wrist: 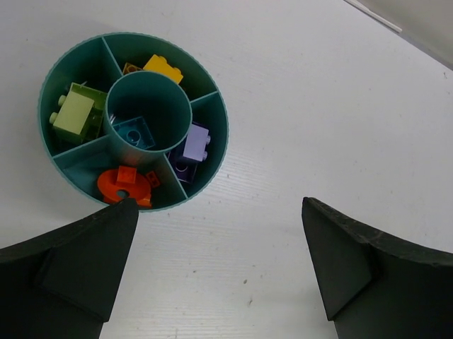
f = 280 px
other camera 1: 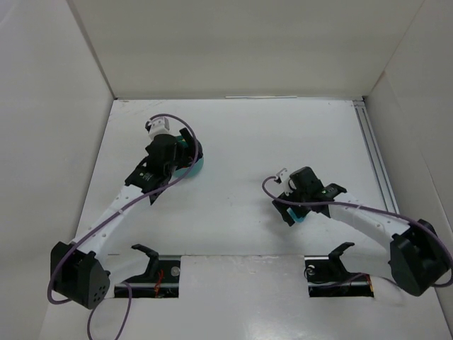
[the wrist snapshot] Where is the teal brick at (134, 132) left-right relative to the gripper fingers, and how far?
left by 3 in

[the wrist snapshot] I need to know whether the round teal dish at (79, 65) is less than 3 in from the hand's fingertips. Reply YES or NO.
NO

